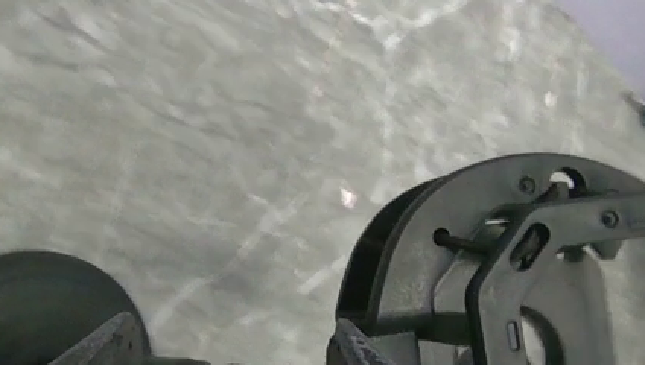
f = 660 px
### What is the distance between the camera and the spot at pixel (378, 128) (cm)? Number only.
43.8

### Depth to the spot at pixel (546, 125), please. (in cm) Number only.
57.2

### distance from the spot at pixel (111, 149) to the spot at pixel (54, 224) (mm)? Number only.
47

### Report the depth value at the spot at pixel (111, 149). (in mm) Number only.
314

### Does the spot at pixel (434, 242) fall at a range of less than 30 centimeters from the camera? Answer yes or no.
Yes

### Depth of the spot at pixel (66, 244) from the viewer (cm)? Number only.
29.1

